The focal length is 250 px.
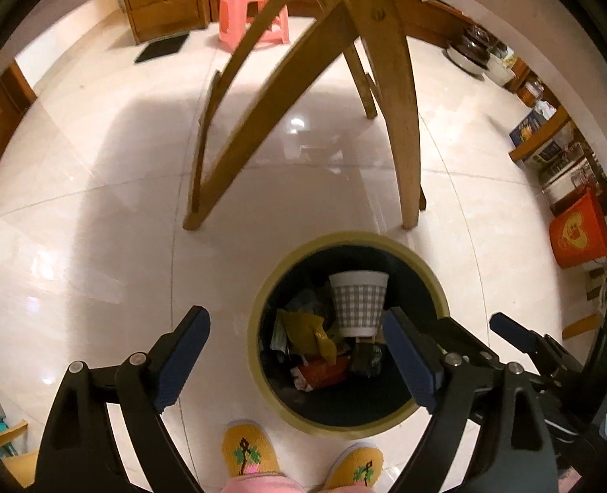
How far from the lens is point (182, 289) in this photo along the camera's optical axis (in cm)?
30.2

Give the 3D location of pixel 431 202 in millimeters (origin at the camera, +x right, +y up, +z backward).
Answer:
(213, 71, -363)

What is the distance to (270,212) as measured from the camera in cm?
34.4

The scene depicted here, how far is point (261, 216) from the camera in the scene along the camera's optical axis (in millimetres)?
341

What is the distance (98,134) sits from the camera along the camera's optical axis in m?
0.357

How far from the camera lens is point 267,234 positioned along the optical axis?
33.5cm

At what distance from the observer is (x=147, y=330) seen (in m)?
0.279

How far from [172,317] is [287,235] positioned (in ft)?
0.653

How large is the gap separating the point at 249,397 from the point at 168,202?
12.13 inches

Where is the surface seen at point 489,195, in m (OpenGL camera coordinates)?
(0.392, 0.104, -0.396)

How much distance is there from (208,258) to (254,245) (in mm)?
66

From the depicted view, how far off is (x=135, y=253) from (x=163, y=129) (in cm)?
25.0

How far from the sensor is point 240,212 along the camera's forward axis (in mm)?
339

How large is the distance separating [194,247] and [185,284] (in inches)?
2.06

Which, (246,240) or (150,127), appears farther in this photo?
(150,127)

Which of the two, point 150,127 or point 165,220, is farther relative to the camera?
point 150,127

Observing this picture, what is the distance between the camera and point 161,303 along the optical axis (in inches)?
11.56

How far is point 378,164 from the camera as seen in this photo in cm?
38.8

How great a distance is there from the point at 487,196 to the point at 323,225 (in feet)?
1.187

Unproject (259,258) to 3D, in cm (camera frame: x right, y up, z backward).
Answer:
(-5.8, -1.6, -32.5)
